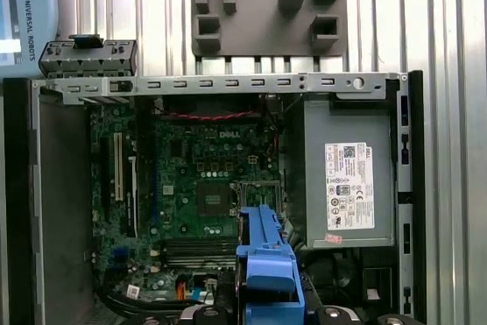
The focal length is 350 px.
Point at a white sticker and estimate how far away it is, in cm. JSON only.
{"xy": [350, 199], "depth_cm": 31.0}
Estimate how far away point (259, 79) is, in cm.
29.3
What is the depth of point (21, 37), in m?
0.422
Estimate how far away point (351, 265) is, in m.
0.459
